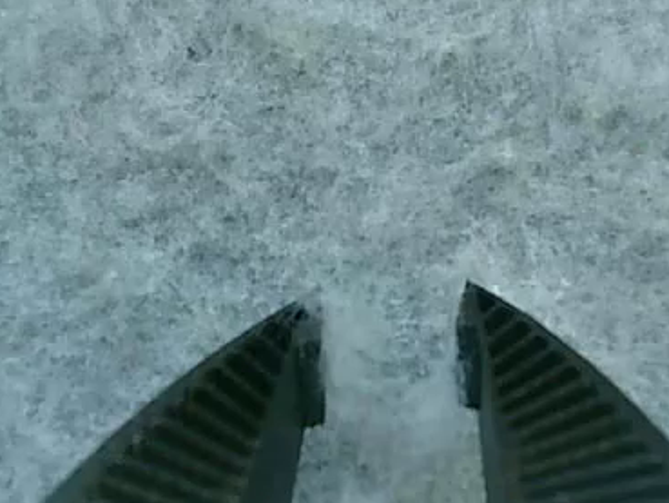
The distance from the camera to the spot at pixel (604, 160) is 12.7 cm.
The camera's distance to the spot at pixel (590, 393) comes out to 10.6 cm.
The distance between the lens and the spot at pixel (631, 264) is 12.6 cm.
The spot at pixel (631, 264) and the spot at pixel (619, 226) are 0.6 cm apart.
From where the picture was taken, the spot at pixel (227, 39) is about 13.4 cm away.
